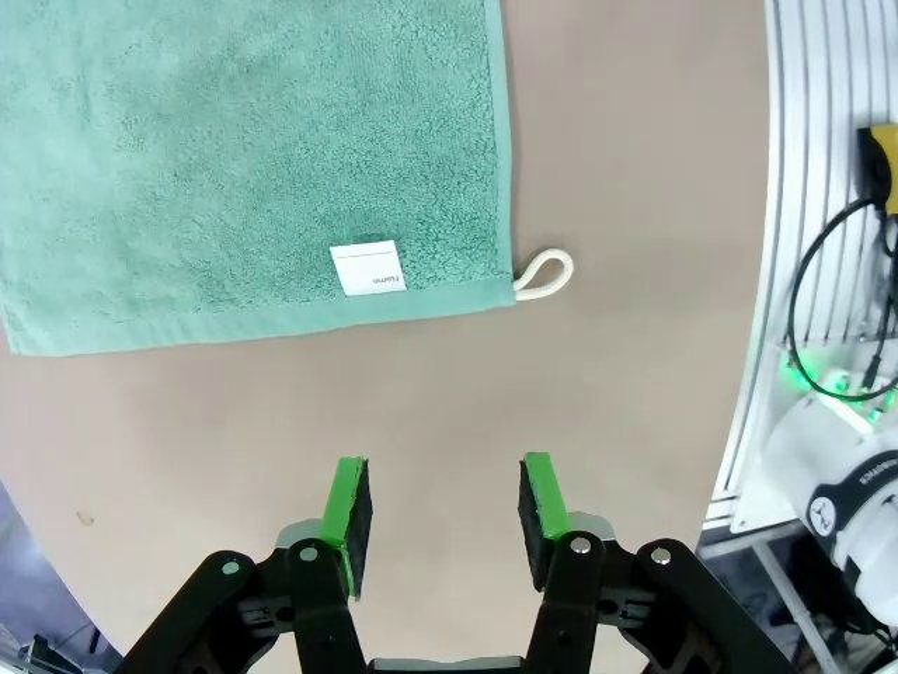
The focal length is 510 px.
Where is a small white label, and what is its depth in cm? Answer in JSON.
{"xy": [369, 267], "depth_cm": 24.6}
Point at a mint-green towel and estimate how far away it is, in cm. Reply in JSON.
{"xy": [194, 146], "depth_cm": 21.9}
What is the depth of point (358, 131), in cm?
21.9
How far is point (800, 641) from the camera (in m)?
1.587
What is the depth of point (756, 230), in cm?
23.6
